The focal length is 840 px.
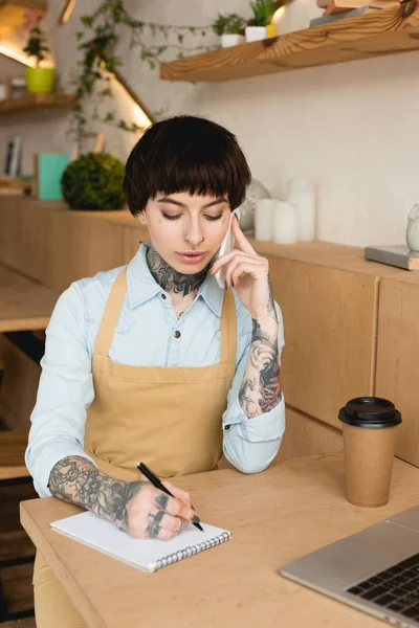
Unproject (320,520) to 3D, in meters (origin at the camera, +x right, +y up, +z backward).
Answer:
(0.18, -0.33, -1.35)

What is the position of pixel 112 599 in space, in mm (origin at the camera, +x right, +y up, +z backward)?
(-123, -363, -1070)

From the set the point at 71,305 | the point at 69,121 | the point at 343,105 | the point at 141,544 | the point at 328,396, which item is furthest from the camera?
the point at 69,121

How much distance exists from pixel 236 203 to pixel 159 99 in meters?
2.05

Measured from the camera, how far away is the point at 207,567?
1.16 meters

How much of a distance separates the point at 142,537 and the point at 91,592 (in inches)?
6.6

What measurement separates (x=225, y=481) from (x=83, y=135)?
3.31 meters

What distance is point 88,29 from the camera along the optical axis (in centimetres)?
441

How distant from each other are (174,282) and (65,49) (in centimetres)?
343

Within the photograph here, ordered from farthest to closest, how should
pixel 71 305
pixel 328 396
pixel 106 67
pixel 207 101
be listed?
pixel 106 67 > pixel 207 101 > pixel 328 396 > pixel 71 305

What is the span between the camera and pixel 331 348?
6.55 ft

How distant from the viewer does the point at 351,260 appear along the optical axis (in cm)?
212

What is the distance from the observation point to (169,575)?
1138mm

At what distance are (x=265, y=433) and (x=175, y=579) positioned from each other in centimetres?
54

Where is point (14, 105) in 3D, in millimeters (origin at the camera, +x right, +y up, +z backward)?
(-1175, 1257, -5055)

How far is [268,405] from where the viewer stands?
1.64m

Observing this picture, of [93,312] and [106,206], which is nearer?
[93,312]

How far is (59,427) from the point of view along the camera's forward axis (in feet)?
5.08

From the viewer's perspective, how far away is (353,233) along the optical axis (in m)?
2.46

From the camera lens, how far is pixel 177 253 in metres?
1.66

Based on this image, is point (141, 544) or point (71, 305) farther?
point (71, 305)

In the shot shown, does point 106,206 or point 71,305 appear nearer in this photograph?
point 71,305

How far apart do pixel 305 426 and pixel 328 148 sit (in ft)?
2.87
